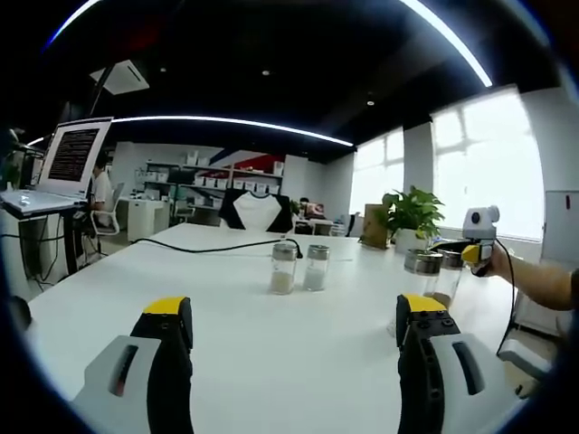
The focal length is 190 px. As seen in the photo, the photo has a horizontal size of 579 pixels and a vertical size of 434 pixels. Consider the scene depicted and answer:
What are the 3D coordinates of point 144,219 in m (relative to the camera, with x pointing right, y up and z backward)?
(-2.409, -0.056, -2.350)

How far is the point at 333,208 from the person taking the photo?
513.5cm

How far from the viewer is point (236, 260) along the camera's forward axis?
498mm

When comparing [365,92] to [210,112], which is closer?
[365,92]

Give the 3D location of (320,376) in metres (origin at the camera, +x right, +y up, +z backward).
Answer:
(0.024, -0.155, -0.135)

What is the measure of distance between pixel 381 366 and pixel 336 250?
2.235 ft

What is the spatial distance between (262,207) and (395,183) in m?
2.77

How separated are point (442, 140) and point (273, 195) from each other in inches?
103.44

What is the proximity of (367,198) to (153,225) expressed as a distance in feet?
13.87

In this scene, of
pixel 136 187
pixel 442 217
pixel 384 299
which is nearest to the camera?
pixel 384 299

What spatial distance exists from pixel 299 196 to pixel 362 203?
194.5cm

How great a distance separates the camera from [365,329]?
0.23 m

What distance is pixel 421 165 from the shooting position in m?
2.46

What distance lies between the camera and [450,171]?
1979 millimetres

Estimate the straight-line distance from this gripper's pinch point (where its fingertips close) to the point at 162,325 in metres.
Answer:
0.09

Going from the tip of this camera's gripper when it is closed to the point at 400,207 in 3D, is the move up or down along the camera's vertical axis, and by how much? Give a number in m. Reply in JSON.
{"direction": "up", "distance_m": 0.093}

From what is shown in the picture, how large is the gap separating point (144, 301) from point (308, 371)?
0.24 m

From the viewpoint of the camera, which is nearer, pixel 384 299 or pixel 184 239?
pixel 384 299

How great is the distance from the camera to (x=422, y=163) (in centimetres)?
243.6

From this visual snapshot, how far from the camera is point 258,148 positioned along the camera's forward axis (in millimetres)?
5142

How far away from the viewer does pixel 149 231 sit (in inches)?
100.13

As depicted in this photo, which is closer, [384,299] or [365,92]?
[384,299]

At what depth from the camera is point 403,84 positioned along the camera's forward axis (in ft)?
6.29

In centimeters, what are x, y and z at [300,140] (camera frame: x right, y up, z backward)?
(13.2, 201.2, -486.8)

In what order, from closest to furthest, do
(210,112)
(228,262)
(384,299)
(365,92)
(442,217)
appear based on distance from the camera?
(384,299), (228,262), (442,217), (365,92), (210,112)

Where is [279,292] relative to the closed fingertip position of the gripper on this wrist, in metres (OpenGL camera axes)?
(-0.028, -0.091, -0.209)

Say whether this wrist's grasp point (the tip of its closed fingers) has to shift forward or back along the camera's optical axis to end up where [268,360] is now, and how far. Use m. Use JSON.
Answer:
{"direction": "forward", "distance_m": 0.030}
